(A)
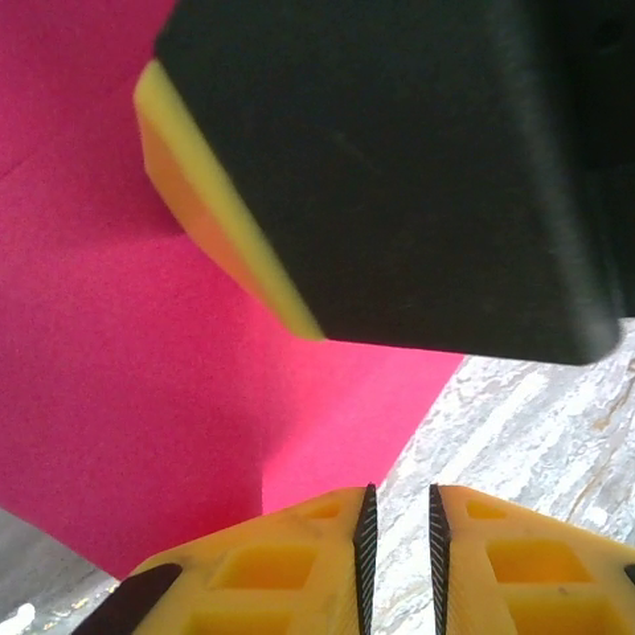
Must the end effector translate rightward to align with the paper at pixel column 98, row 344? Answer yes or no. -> no
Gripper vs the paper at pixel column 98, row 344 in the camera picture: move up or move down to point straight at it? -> up
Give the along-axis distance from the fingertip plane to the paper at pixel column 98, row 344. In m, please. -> about 0.006 m
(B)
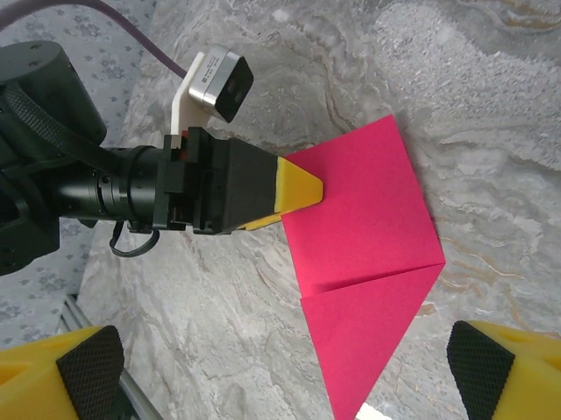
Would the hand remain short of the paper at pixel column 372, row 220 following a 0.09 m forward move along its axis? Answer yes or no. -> yes
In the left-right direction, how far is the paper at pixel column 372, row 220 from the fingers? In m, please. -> right 0.058 m
